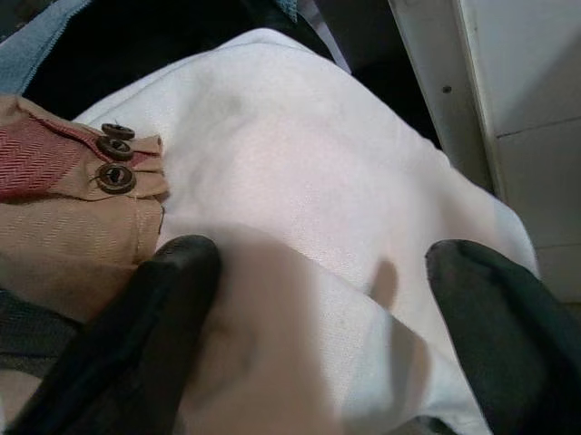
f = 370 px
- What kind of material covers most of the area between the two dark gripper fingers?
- White fabric
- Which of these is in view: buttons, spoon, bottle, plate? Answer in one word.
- Buttons
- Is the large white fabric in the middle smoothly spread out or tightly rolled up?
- Spread out
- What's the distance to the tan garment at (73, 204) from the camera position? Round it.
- 10 cm
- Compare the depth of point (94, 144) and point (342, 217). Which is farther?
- point (342, 217)
